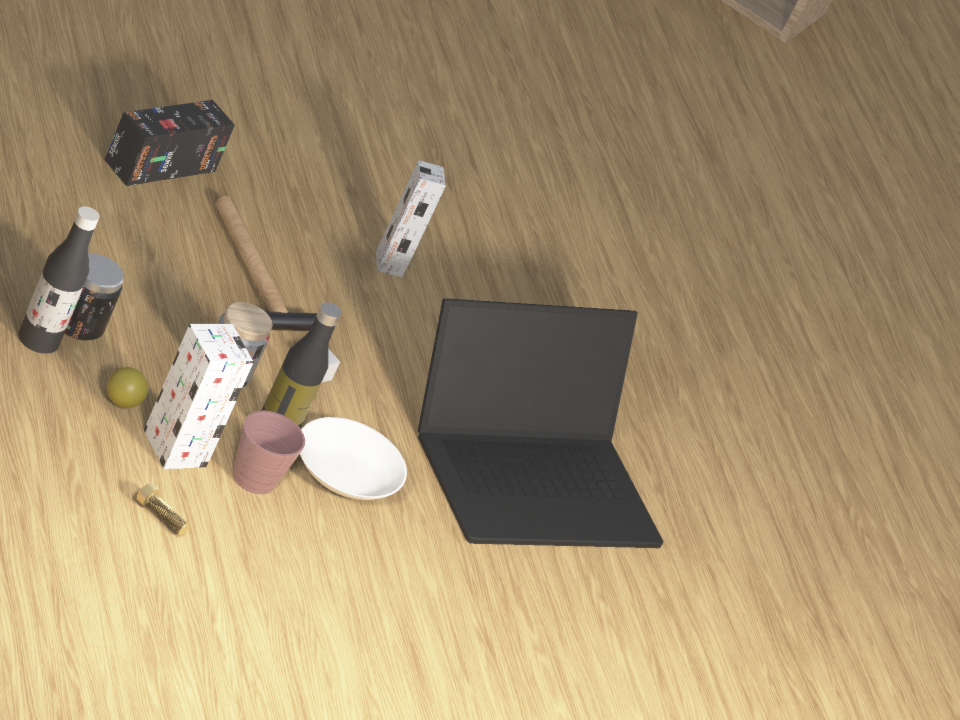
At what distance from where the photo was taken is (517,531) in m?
4.966

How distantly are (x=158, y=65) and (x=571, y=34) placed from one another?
874 millimetres

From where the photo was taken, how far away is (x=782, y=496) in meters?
5.293

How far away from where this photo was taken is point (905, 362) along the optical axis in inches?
224.57

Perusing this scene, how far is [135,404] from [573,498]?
0.667 meters

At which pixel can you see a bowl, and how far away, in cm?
(352,459), 496.2 cm

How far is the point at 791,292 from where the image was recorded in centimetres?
573.5

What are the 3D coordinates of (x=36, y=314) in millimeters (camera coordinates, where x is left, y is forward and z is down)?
(613, 4852, -63)

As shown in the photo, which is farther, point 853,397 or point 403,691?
point 853,397

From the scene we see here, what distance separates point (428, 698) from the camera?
4.645 metres

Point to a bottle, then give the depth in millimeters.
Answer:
(59, 287), 4816 millimeters

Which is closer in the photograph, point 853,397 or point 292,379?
point 292,379

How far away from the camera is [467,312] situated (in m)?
5.032

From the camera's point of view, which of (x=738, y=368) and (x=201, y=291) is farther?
(x=738, y=368)

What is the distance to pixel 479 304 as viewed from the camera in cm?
503.8

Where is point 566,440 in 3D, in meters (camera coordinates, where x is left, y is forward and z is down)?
(-0.127, 5.174, 0.119)

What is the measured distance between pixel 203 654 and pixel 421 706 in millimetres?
302

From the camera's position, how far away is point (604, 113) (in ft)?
19.486

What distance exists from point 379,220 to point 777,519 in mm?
779
